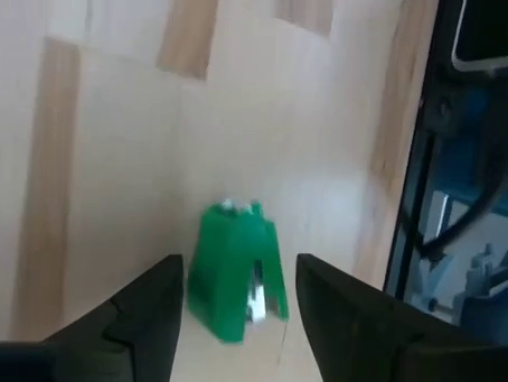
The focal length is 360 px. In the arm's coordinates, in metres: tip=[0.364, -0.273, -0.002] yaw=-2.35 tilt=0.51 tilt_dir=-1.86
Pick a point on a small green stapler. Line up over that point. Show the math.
Small green stapler: at (233, 269)
Where the gripper would land: (241, 268)
Offset right in the image ≈ -0.005 m
Offset up in the image ≈ 0.001 m
Image right, in the arm's axes = (cos(yaw), sin(yaw)) = (cos(-2.35), sin(-2.35)) = (-0.703, -0.711)
Image up, in the arm's axes = (-sin(yaw), cos(yaw)) = (0.711, -0.703)
Move = offset right · image right + offset up · image up = -0.005 · (-0.703, -0.711) + 0.001 · (0.711, -0.703) = (0.004, 0.003) m
Target = tip + move = (0.364, -0.273) + (0.004, 0.003) = (0.368, -0.270) m
Distance to move = √(0.004² + 0.003²) = 0.005 m
Lined up to begin with (within 0.02 m)? 0.005 < 0.02, so yes
